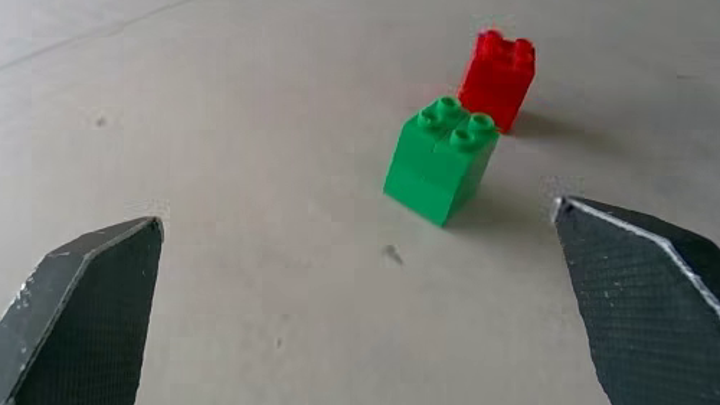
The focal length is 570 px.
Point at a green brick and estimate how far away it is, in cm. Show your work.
Pixel: (444, 147)
Endpoints: (414, 211), (463, 109)
Size in pixels = √((463 − 414)² + (211 − 109)²) = 113 px
Actual size ≈ 4.7 cm
Depth = focal length × actual size ÷ size in pixels = 570 × 4.7 ÷ 113 = 23.7 cm
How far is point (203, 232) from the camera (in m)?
0.213
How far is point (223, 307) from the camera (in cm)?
18.9
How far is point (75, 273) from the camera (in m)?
0.073
